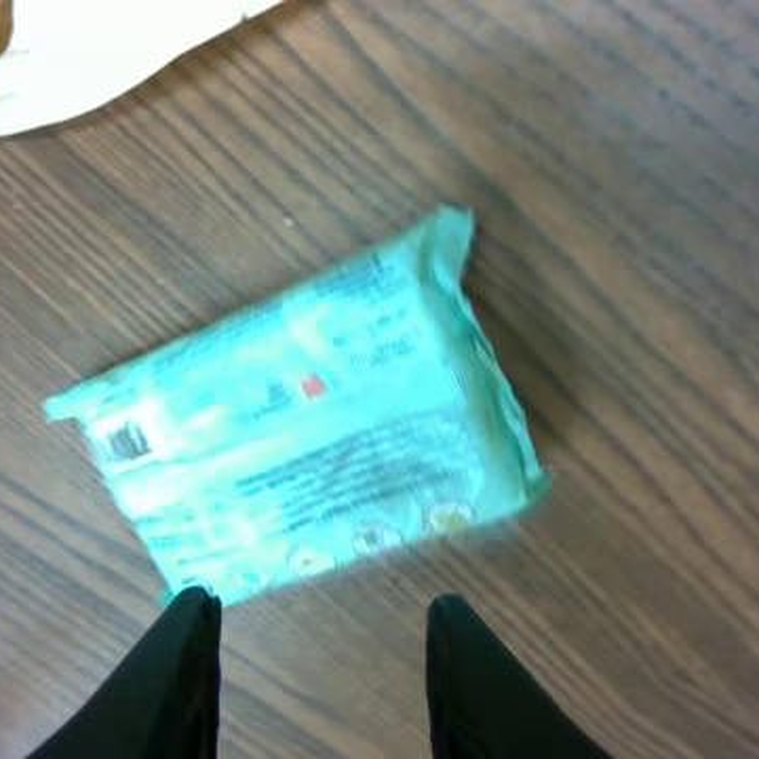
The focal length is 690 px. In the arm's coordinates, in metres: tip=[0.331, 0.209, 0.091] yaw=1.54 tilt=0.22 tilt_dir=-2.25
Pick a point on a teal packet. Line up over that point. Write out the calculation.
Teal packet: pixel (310, 439)
Going straight down, the gripper lands at: (393, 455)
Error right in the picture ~ -0.018 m
Error up in the picture ~ 0.003 m
Picture right, in the arm's axes = (cos(yaw), sin(yaw)) = (cos(1.54), sin(1.54)) = (0.031, 1.000)
Picture up, in the arm's axes = (-sin(yaw), cos(yaw)) = (-1.000, 0.031)
Move = error right * picture right + error up * picture up = -0.018 * (0.031, 1.000) + 0.003 * (-1.000, 0.031) = (-0.004, -0.018) m
New position = tip + move = (0.331, 0.209) + (-0.004, -0.018) = (0.327, 0.191) m
Length of the move = sqrt((-0.004)**2 + (-0.018)**2) = 0.018 m
Lined up to begin with (within 0.02 m)? 0.018 < 0.02, so yes
